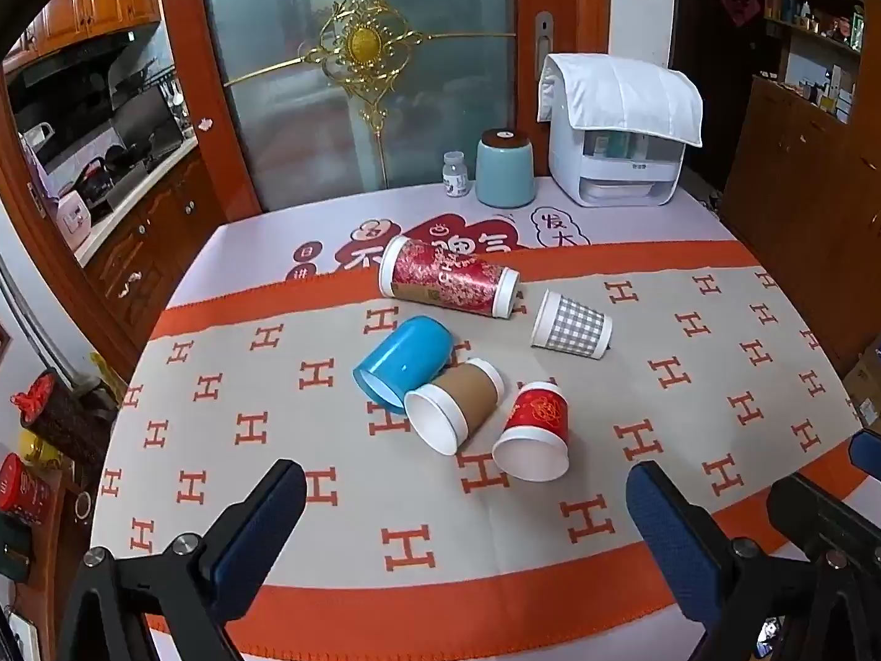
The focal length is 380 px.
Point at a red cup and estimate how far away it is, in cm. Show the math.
Location: (537, 410)
Edge pixels: (529, 383), (530, 481)
Size in pixels = √((530 - 529)² + (481 - 383)²) = 98 px
Actual size ≈ 9.5 cm
Distance = focal length × actual size / size in pixels = 380 × 9.5 / 98 = 36.8 cm
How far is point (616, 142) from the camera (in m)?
0.580
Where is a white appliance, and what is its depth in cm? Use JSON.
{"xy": [592, 96], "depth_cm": 48.0}
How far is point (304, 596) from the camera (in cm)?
28.2
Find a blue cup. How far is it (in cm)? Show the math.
Location: (417, 348)
Edge pixels: (371, 400), (436, 322)
Size in pixels = √((436 - 371)² + (400 - 322)²) = 102 px
Actual size ≈ 11.3 cm
Distance = focal length × actual size / size in pixels = 380 × 11.3 / 102 = 42.1 cm
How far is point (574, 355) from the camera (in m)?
0.446
